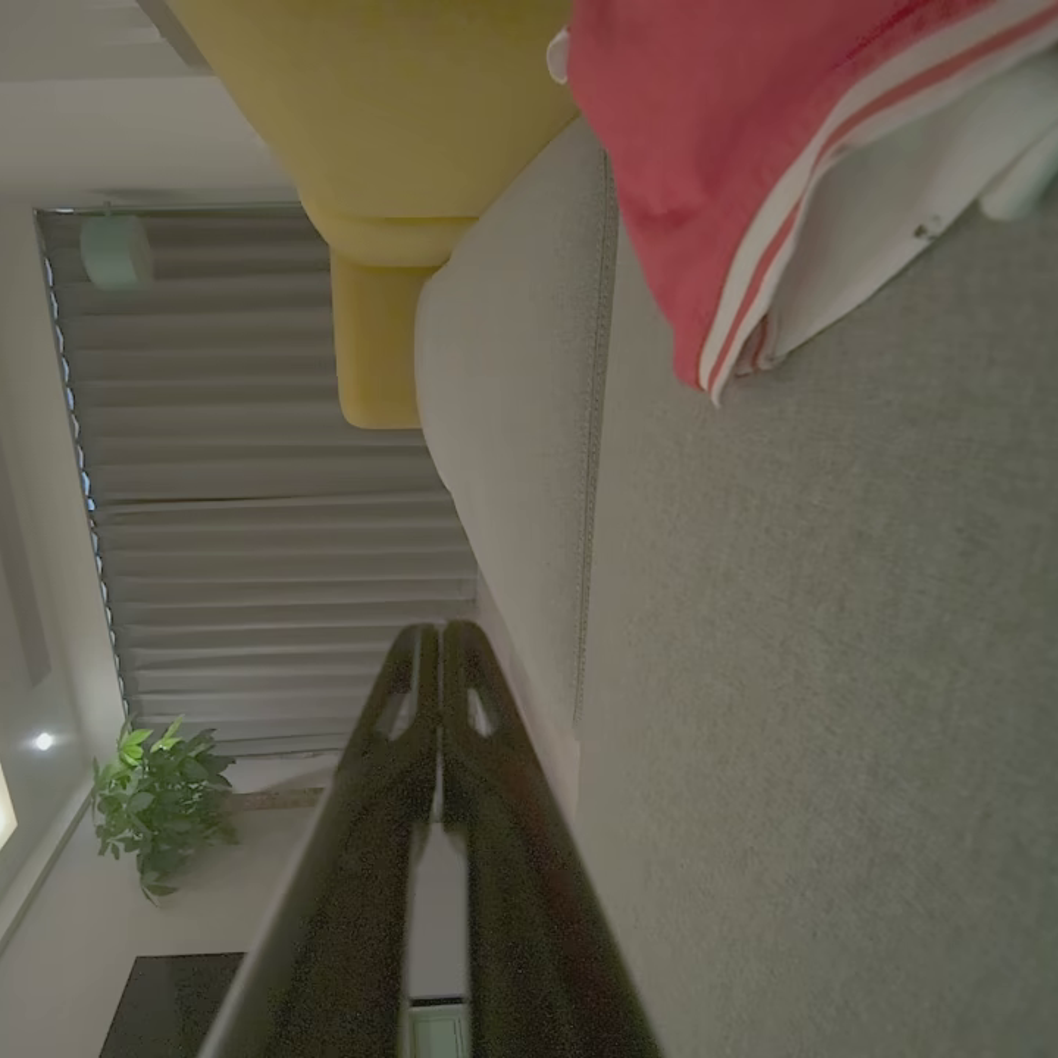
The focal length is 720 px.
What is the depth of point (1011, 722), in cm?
13.2
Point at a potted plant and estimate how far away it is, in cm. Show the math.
Position in the image: (160, 788)
Endpoints: (101, 852), (221, 755)
Apparent size = √((221 - 101)² + (852 - 755)²) = 154 px
Real size ≈ 72.1 cm
Distance from the camera = focal length · real size / apparent size = 720 · 72.1 / 154 = 337.1 cm
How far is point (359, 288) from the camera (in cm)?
264.7
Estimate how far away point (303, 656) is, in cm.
412.7
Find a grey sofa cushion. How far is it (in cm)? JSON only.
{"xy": [513, 303], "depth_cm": 69.3}
